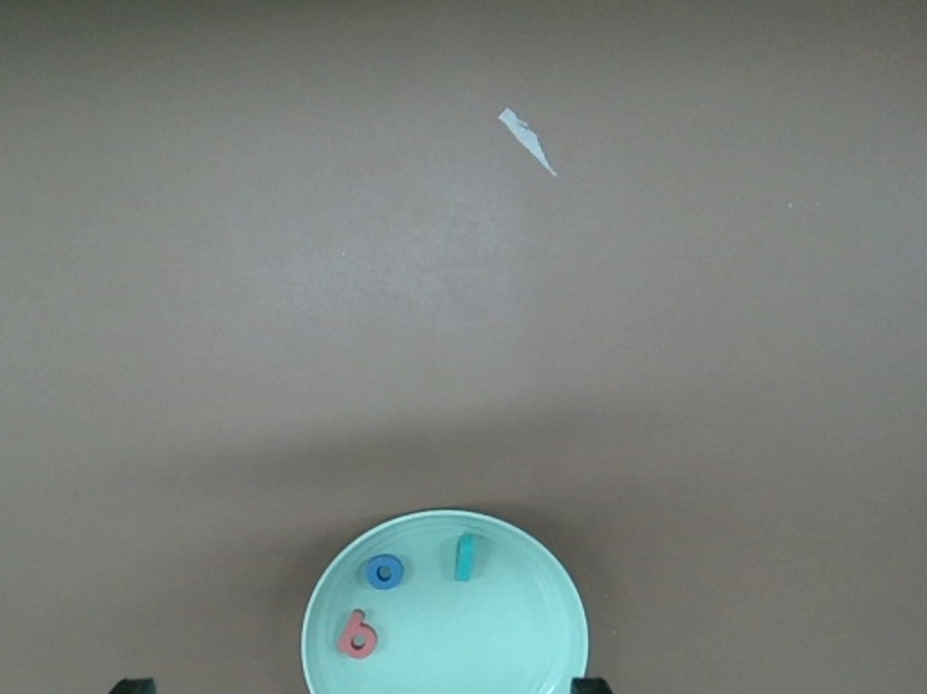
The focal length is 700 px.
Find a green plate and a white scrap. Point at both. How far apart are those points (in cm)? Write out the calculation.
Green plate: pixel (458, 691), depth: about 50.6 cm
White scrap: pixel (514, 123), depth: about 45.6 cm
Difference in the image plane: about 39.2 cm
Depth difference = 50.6 - 45.6 = 5.0 cm
Distance = sqrt(difference in the image plane^2 + depth difference^2) = sqrt(39.2^2 + 5.0^2) = 39.5 cm
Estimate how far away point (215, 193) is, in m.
0.461
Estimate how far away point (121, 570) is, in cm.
49.7
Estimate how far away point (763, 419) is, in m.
0.485
